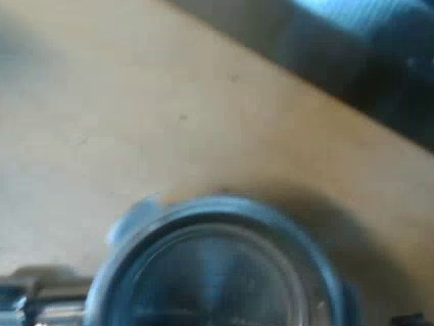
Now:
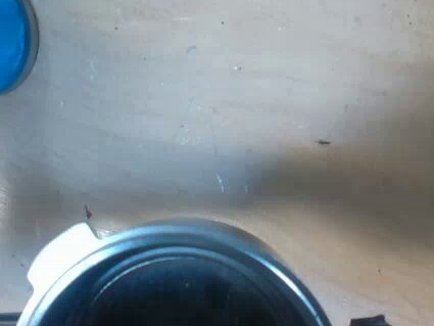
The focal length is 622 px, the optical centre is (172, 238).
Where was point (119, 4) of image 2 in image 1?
[100, 114]
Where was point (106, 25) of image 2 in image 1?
[73, 132]
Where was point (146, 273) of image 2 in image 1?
moved
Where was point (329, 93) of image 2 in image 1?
hidden
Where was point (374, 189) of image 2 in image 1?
out of view
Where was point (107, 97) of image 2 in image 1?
[43, 222]
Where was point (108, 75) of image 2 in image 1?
[55, 194]
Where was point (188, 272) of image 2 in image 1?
moved
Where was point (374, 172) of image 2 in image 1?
out of view
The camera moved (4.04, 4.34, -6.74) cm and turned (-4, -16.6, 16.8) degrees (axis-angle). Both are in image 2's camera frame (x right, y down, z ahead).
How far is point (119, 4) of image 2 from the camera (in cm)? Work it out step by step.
Same point in image 1: (100, 114)
Lens distortion: small
Without the rotation = (100, 114) rotated by (4, 16.6, -16.8) degrees = (239, 69)
Disparity in x = 239 - 119 = 120 px
Pixels from centre = 239 - 172 = 67 px
Depth = (focal length · move right - pixels from centre · move ahead) / disparity = (622 · 4.04 - 67 · (-6.74)) / 120 = (2512.88 - (-451.58)) / 120 = 2964.46 / 120 = 24.7 cm
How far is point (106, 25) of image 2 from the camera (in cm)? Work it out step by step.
Same point in image 1: (73, 132)
Lens distortion: small
Without the rotation = (73, 132) rotated by (4, 16.6, -16.8) degrees = (219, 95)
Disparity in x = 219 - 106 = 113 px
Pixels from centre = 219 - 172 = 47 px
Depth = (focal length · move right - pixels from centre · move ahead) / disparity = (622 · 4.04 - 47 · (-6.74)) / 113 = (2512.88 - (-316.78)) / 113 = 2829.66 / 113 = 25.0 cm
